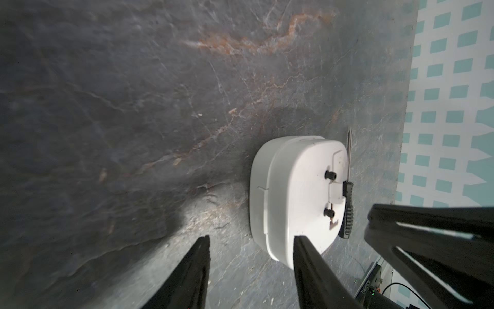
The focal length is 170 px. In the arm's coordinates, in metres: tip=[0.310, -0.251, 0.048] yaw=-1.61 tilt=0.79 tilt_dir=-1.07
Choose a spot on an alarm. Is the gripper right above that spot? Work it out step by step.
Alarm: pixel (294, 192)
Spot straight below the gripper: (217, 223)
Offset right in the picture ≈ 0.033 m
Offset up in the picture ≈ 0.023 m
Picture right, in the arm's axes = (cos(yaw), sin(yaw)) = (cos(-1.61), sin(-1.61)) = (-0.039, -0.999)
Picture up, in the arm's axes = (-sin(yaw), cos(yaw)) = (0.999, -0.039)
Move = offset right × picture right + offset up × picture up = 0.033 × (-0.039, -0.999) + 0.023 × (0.999, -0.039) = (0.022, -0.034) m
Target = tip + move = (0.310, -0.251) + (0.022, -0.034) = (0.332, -0.285) m
Length of the move = √(0.022² + (-0.034)²) = 0.040 m
Lined up (within 0.02 m)? 0.040 ≥ 0.02, so no
